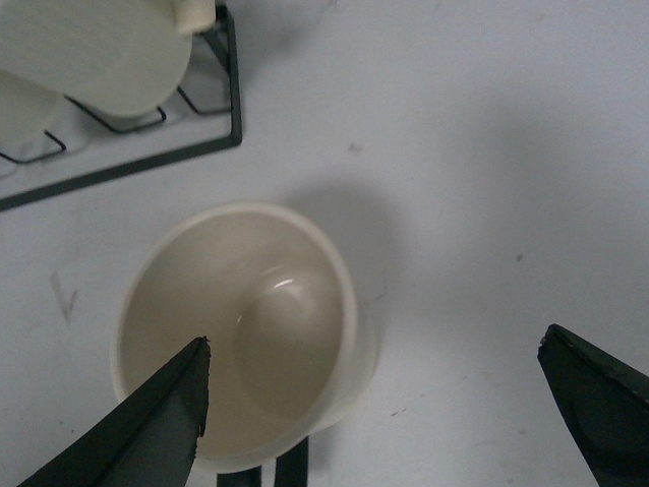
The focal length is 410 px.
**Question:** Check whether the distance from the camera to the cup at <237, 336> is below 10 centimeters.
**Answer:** no

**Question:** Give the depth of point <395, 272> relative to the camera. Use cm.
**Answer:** approx. 22.4 centimeters

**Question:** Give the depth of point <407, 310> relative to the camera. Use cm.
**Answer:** approx. 21.5 centimeters

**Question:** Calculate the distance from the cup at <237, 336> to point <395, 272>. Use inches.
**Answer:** approx. 3.8 inches

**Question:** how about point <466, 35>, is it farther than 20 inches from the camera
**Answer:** no

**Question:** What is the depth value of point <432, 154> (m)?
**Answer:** approx. 0.244 meters

